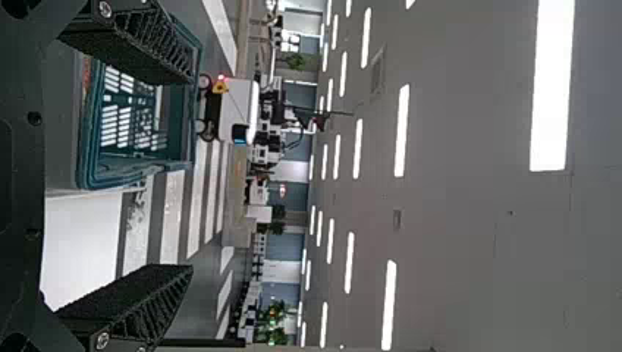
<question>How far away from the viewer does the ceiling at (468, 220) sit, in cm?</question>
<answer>272.9 centimetres</answer>
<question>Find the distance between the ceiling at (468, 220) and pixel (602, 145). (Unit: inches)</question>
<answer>48.9 inches</answer>
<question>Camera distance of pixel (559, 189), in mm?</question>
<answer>1849 millimetres</answer>
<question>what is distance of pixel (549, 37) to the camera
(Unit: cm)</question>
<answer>201.6 centimetres</answer>
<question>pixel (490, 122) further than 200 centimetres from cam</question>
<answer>yes</answer>
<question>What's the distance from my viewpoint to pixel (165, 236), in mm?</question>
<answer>3065 millimetres</answer>
